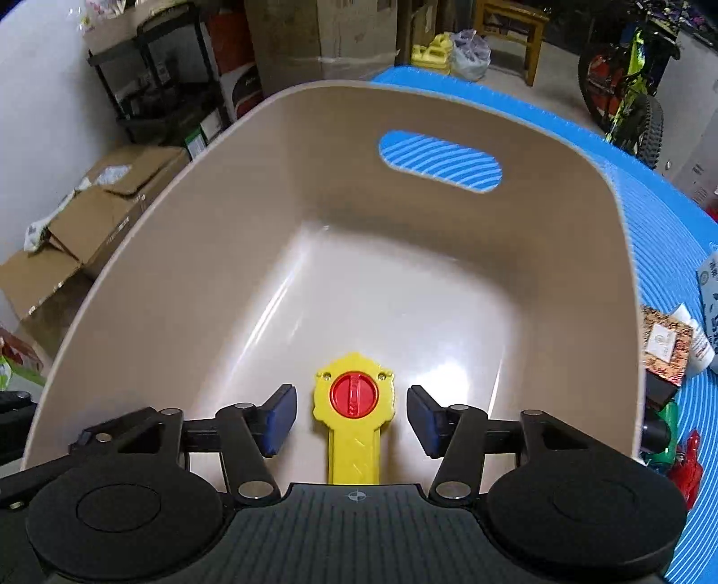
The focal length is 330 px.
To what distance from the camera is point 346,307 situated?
0.234m

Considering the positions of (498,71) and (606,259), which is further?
(498,71)

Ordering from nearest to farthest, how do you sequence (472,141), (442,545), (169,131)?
(442,545)
(472,141)
(169,131)

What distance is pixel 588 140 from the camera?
339mm

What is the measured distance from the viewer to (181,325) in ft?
0.541

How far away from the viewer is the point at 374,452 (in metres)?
0.170

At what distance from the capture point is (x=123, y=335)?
12.6 centimetres

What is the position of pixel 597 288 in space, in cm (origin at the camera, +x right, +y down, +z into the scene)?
(11.2, -1.4, 12.8)

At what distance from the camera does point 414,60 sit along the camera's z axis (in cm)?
99.3

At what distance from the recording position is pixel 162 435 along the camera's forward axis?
2.94 inches

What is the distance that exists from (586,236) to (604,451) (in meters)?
0.126

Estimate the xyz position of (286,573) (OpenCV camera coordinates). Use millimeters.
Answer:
(-10, 37, 38)

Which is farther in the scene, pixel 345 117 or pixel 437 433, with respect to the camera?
pixel 345 117

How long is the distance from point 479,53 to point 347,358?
1.661 meters

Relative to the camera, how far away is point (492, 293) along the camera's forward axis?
0.765 feet

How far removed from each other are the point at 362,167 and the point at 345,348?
12.3cm

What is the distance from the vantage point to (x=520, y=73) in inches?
53.13

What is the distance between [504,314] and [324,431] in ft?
0.482

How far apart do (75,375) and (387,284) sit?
0.203m

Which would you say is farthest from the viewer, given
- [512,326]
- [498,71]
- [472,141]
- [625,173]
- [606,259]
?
[498,71]

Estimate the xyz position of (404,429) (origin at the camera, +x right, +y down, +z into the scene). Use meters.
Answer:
(0.028, 0.068, 0.196)

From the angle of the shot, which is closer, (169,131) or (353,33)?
(353,33)

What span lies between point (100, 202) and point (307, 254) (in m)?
0.743
